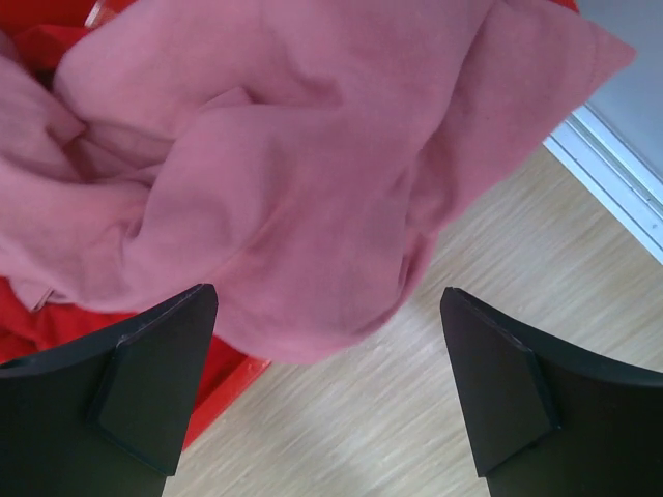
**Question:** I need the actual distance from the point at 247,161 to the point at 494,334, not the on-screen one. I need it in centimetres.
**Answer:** 14.1 centimetres

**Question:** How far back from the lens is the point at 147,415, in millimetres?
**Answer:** 97 millimetres

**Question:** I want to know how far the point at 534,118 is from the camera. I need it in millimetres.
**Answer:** 191 millimetres

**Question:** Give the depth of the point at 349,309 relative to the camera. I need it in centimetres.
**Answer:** 20.7 centimetres

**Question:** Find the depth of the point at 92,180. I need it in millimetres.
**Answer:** 249 millimetres

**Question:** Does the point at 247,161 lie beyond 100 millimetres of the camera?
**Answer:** yep

